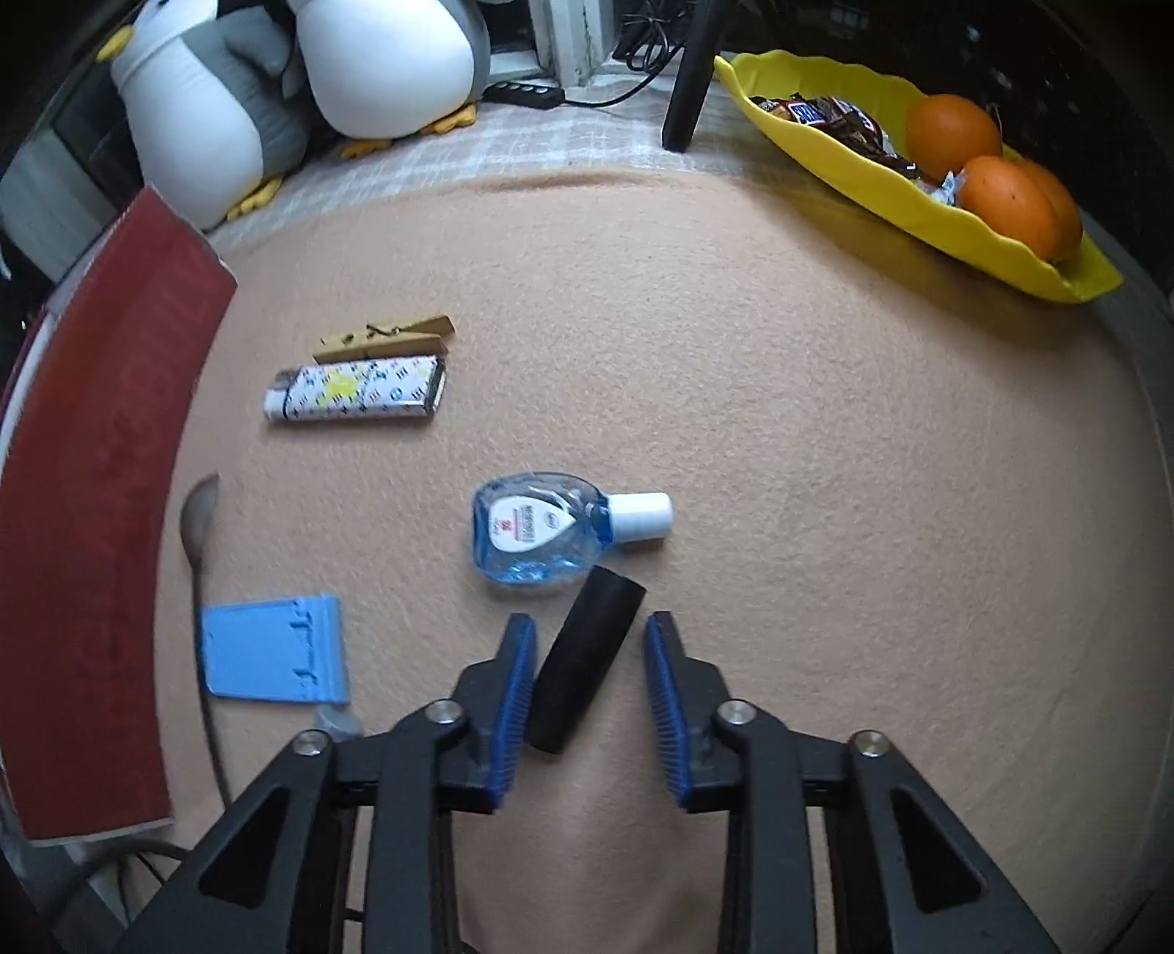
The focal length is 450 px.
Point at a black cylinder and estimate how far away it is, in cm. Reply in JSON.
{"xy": [588, 641], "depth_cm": 11.6}
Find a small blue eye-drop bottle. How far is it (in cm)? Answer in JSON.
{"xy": [540, 528], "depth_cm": 12.1}
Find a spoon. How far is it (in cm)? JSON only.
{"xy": [202, 492], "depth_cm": 14.5}
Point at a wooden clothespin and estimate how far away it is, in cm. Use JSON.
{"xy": [385, 339], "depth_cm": 15.0}
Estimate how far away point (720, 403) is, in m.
0.146
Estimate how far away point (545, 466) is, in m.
0.144
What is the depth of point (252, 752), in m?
0.123
